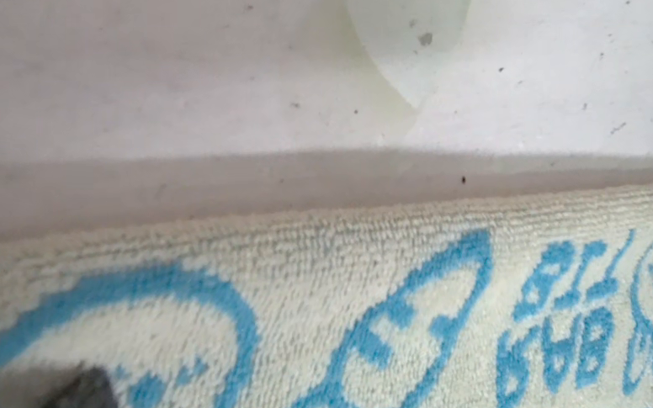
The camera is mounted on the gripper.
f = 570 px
Operator: Depth to pixel [219, 172], please. Report lengths in metres. Leave out the unit.
Robot: 0.108
Operator: Quick one: depth of pixel [110, 274]? Report lengths in metres. Leave out the unit.
Robot: 0.104
Operator: Estimate how far from the lens pixel [22, 272] is. Report lengths in metres. Leave out the unit.
Robot: 0.098
